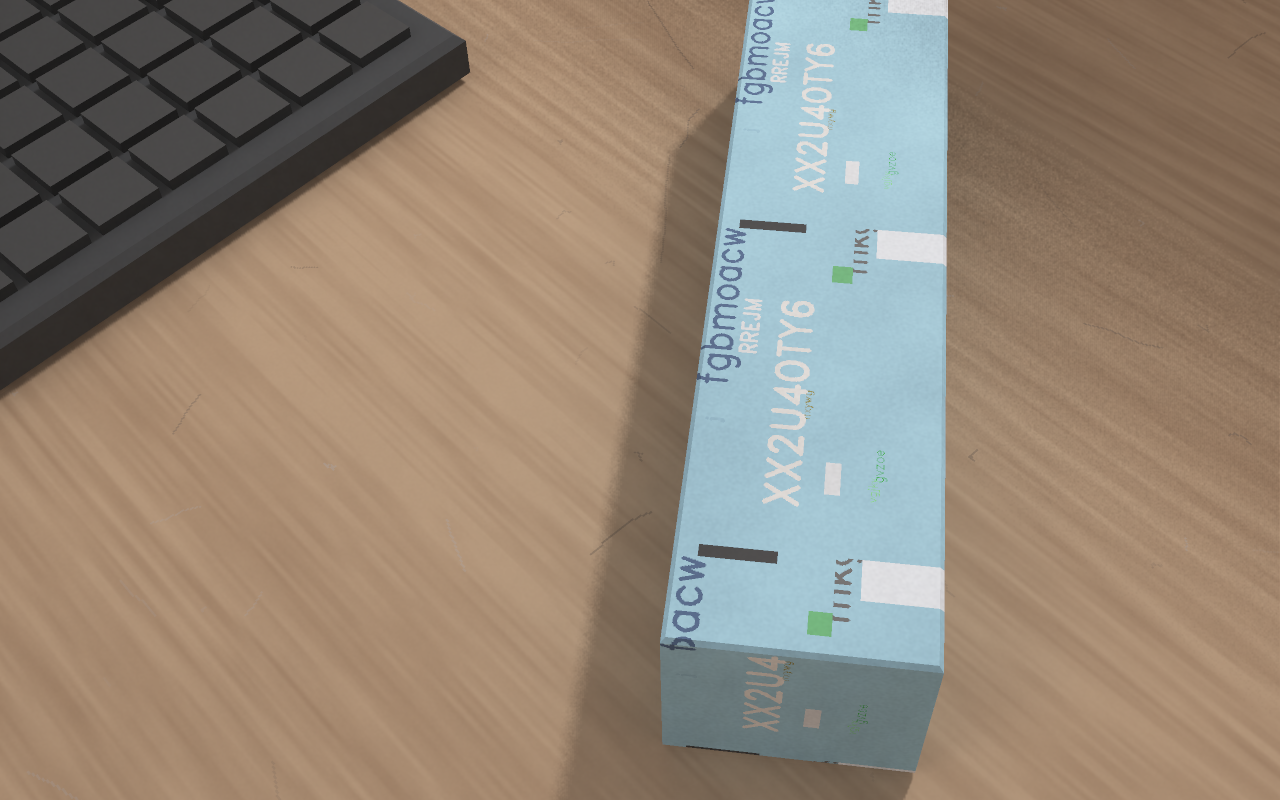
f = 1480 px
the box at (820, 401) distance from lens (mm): 265
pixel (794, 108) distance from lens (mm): 314
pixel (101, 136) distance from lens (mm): 350
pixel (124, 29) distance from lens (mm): 370
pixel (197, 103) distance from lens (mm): 355
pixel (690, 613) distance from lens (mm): 239
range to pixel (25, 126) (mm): 348
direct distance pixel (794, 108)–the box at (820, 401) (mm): 79
